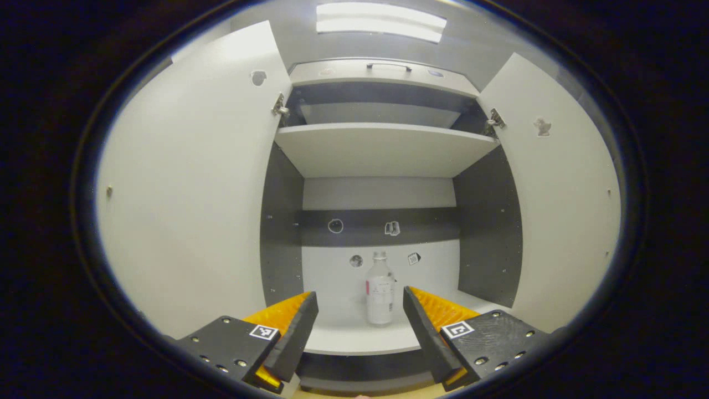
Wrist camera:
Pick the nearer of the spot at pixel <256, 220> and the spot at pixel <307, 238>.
The nearer to the camera, of the spot at pixel <256, 220> and the spot at pixel <307, 238>, is the spot at pixel <256, 220>.
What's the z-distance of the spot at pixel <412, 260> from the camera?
The z-distance from the camera to the spot at pixel <412, 260> is 49.6 cm.
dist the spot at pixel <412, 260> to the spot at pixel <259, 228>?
A straight line from the spot at pixel <412, 260> to the spot at pixel <259, 228> would be 44.2 cm long.
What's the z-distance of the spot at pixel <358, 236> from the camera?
The spot at pixel <358, 236> appears at a camera distance of 51.2 cm.
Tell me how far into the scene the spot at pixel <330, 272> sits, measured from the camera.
From where the picture was taken, the spot at pixel <330, 272> is about 48.4 cm away.
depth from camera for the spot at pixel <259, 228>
The distance from the camera to the spot at pixel <259, 228> is 24.0 cm.
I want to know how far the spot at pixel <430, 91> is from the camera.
The spot at pixel <430, 91> sits 33.8 cm from the camera.
